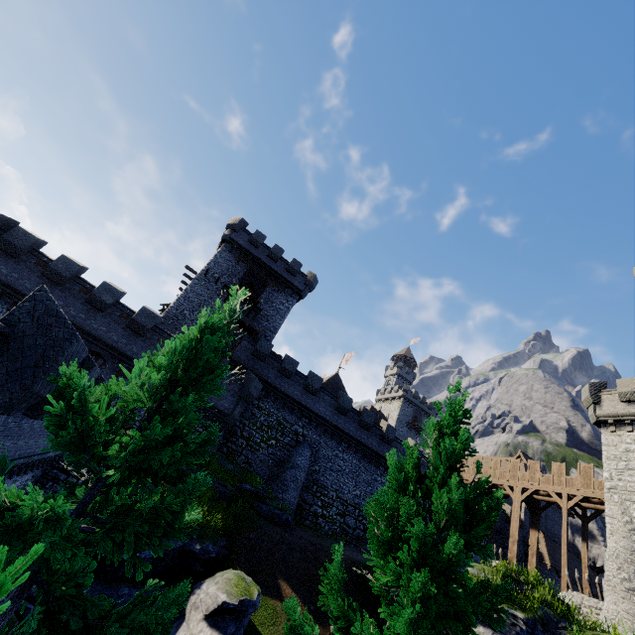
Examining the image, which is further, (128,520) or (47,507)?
(128,520)

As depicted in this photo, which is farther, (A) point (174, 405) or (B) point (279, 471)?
(B) point (279, 471)

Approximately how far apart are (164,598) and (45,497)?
2280 millimetres

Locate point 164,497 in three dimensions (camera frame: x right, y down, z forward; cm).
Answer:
(-250, 294, 518)

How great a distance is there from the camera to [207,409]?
23328mm

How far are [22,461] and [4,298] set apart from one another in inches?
569

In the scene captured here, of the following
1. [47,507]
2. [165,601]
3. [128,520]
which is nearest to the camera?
[47,507]

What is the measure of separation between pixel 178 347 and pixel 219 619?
1029 cm

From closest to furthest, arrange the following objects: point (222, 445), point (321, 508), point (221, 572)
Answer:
point (221, 572) < point (222, 445) < point (321, 508)

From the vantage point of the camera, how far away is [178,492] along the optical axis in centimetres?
518

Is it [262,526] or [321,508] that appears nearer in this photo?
[262,526]

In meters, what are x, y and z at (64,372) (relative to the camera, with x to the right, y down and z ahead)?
(-4.18, 0.91, 5.26)

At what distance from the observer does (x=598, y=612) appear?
2078 centimetres

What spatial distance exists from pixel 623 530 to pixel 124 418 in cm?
2943

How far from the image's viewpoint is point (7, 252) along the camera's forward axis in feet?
66.5

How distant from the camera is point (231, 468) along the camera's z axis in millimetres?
22781

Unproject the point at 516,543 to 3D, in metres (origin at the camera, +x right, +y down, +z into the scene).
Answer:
(17.16, 19.47, 27.39)

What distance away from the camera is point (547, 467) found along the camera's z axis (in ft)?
251

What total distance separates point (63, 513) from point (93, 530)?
1.71m

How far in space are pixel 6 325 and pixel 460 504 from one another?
29.1ft

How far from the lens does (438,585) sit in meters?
4.80

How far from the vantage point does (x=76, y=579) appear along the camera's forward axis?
472 centimetres

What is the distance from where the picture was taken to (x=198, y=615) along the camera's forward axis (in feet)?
34.9
